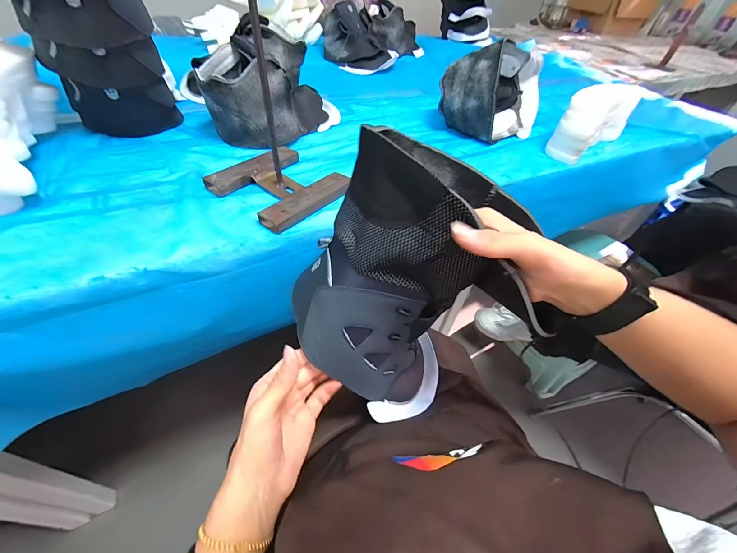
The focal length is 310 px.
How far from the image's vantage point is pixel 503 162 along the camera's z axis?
0.64 meters

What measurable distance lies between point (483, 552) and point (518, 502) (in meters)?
0.04

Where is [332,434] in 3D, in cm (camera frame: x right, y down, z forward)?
(-4.5, 19.8, 38.9)

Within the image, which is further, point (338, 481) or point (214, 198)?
point (214, 198)

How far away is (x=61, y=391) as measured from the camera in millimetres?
402

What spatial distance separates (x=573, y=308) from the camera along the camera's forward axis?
27.0 cm

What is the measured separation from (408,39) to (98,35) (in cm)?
104.7

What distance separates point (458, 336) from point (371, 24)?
112.8 cm

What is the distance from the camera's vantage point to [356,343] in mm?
330

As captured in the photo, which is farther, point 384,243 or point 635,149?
point 635,149

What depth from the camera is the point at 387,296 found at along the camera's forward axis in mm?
305

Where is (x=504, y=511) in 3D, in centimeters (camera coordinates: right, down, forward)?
(8.6, 14.8, 19.5)

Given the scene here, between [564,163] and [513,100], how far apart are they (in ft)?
0.69

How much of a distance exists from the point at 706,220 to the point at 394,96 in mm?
833

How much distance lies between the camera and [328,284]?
0.32 m

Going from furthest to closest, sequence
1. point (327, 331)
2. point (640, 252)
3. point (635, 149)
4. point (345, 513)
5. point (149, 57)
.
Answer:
1. point (640, 252)
2. point (635, 149)
3. point (149, 57)
4. point (327, 331)
5. point (345, 513)

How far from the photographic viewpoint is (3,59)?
16.37 inches

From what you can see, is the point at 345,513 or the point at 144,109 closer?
the point at 345,513

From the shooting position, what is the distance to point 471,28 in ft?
4.29

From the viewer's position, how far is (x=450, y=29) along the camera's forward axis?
1341 millimetres

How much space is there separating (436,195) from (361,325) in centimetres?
15.2

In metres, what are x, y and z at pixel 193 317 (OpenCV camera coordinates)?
(-0.240, 0.056, 0.425)

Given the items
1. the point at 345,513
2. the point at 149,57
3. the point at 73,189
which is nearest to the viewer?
the point at 345,513
